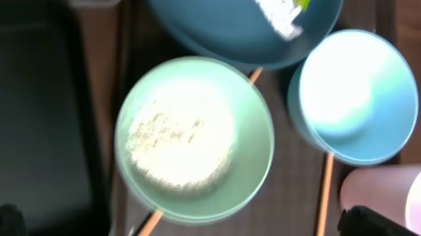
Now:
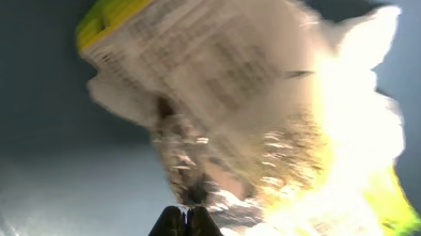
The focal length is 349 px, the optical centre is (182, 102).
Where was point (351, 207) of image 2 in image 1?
out of view
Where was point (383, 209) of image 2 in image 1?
out of view
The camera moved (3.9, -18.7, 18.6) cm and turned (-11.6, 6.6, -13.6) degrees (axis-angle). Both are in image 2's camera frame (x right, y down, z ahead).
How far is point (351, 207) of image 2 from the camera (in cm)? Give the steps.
In image 1: out of view, so can't triangulate
Depth by eye: about 9.4 cm
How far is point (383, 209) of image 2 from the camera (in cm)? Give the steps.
In image 1: out of view, so can't triangulate
Depth by eye: about 10.2 cm
